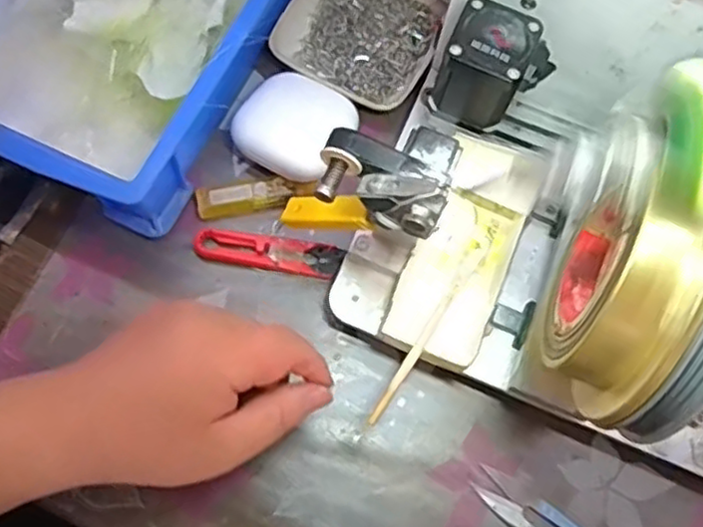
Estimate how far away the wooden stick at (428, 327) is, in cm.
37.3
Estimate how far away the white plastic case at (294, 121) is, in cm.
42.9
